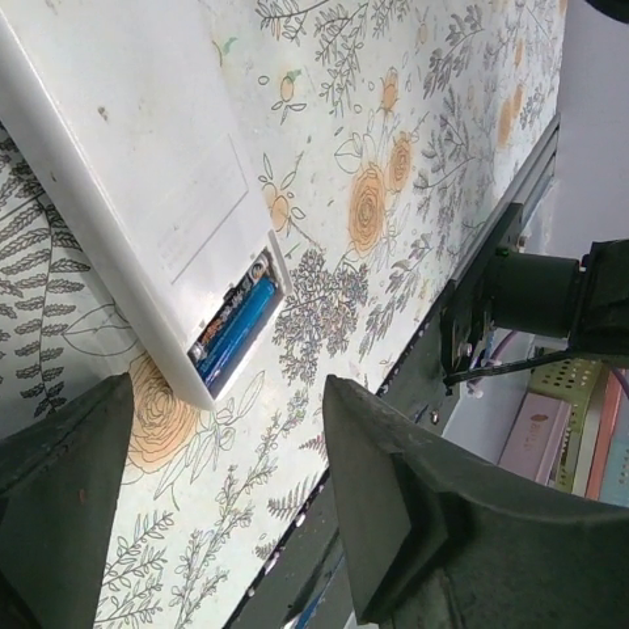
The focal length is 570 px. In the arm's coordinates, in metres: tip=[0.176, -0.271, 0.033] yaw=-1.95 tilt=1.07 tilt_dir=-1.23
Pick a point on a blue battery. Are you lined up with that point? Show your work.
Blue battery: pixel (248, 317)
Going straight down, the gripper lands at: (195, 383)
Gap right in the image ≈ 0.026 m
Gap up in the image ≈ 0.014 m
Image right, in the arm's axes = (cos(yaw), sin(yaw)) = (cos(-1.95), sin(-1.95)) = (-0.370, -0.929)
Image up, in the arm's axes = (-sin(yaw), cos(yaw)) = (0.929, -0.370)
Move = gap right × image right + gap up × image up = 0.026 × (-0.370, -0.929) + 0.014 × (0.929, -0.370) = (0.003, -0.029) m
New position = tip + move = (0.176, -0.271) + (0.003, -0.029) = (0.179, -0.300) m
Length of the move = √(0.003² + (-0.029)²) = 0.029 m
Lined up (within 0.02 m)? 0.029 ≥ 0.02, so no
